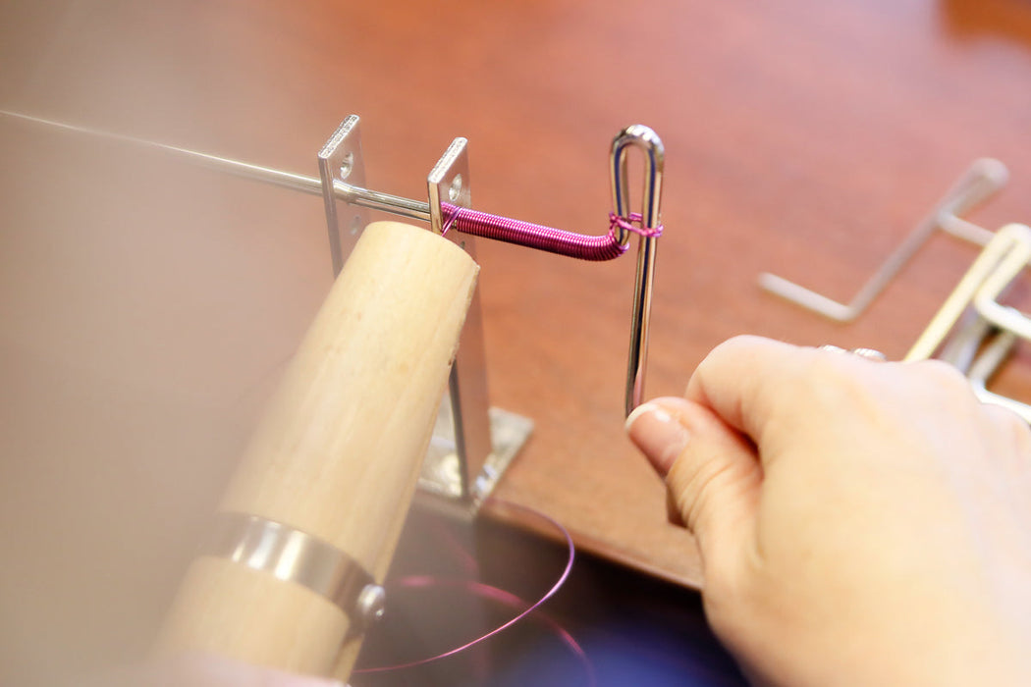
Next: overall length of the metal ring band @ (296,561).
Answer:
approximately 3.5 centimeters
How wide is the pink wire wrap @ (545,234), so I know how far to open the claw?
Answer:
approximately 0.5 centimeters
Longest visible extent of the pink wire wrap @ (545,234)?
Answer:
approximately 4.7 centimeters
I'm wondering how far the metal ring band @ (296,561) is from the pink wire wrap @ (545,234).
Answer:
approximately 9.1 centimeters
